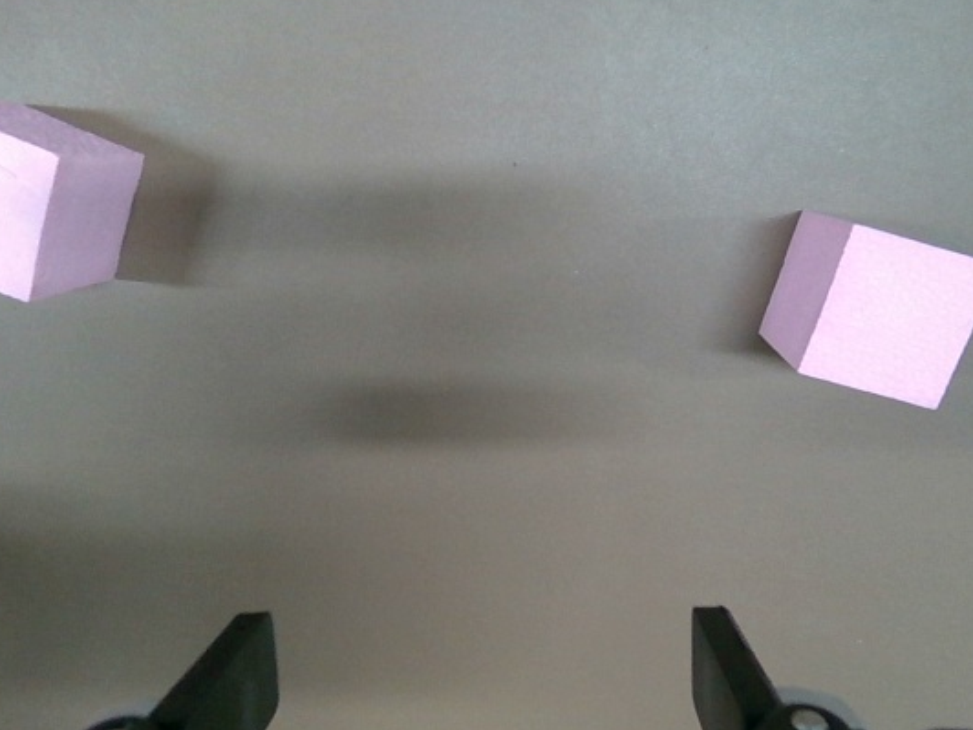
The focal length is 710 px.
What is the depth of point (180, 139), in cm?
31.8
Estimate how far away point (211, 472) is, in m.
0.365
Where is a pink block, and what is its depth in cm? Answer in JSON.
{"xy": [871, 311], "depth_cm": 26.3}
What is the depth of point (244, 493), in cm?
36.7
